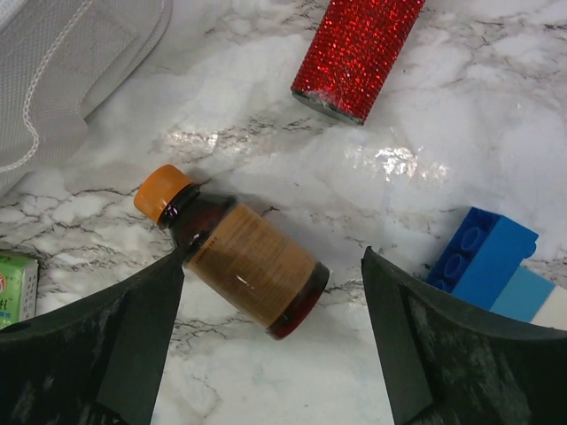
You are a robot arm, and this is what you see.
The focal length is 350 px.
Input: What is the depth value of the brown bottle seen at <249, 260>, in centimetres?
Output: ~15.7 cm.
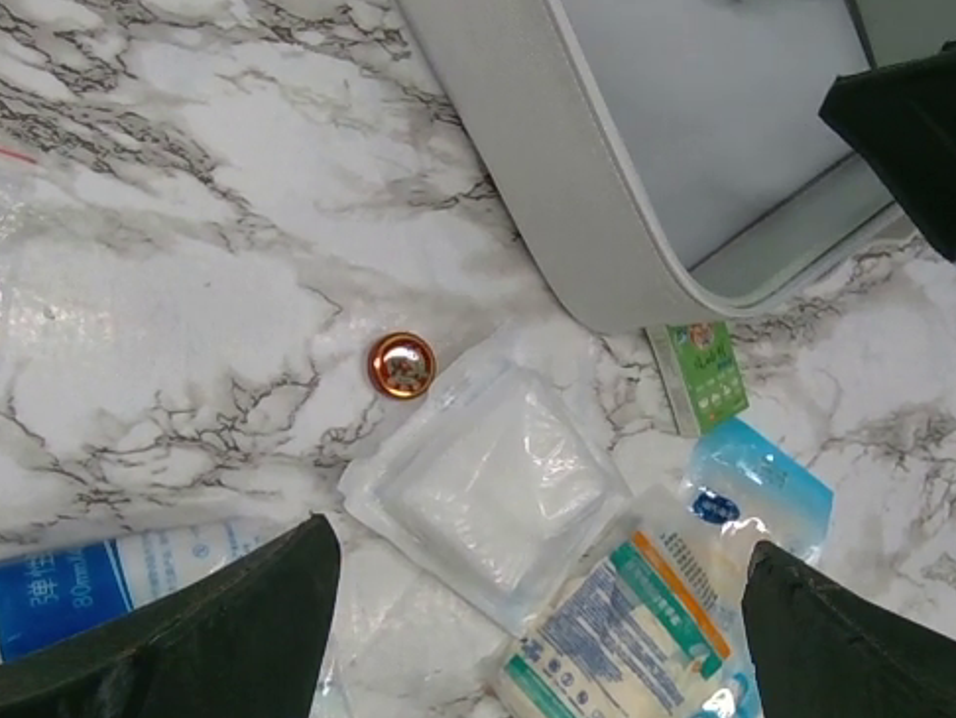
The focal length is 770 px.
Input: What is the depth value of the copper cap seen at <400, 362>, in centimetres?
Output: ~29.5 cm.
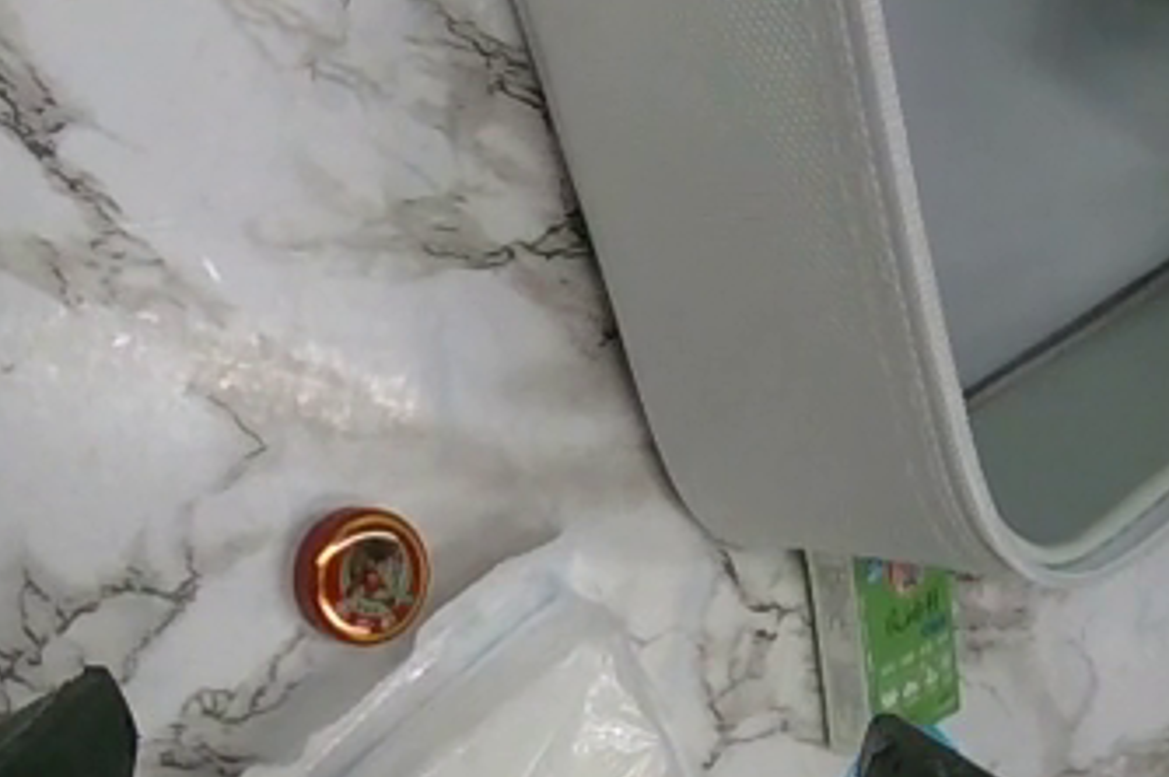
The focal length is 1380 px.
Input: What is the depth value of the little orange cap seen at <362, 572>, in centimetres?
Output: ~25.5 cm.
